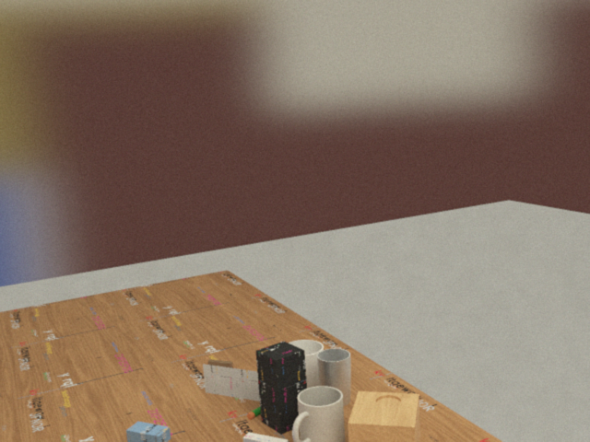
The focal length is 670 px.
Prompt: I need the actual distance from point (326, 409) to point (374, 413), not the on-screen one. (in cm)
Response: 7.9 centimetres

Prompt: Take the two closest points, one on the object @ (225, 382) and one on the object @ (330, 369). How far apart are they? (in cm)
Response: 10.4 centimetres

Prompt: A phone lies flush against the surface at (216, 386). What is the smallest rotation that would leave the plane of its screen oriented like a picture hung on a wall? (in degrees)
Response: 0 deg

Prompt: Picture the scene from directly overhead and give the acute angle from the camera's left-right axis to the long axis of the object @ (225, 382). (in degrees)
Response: 25 deg

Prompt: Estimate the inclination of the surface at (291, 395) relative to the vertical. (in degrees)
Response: 0 deg

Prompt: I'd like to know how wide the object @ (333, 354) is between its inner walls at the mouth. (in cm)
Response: 6.0 centimetres

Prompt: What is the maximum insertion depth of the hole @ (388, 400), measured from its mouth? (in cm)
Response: 0.5 centimetres

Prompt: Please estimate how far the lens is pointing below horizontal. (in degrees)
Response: 11 deg

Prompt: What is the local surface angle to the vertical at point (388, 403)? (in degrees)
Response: 83 deg

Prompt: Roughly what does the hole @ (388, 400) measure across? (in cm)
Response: 4.2 centimetres

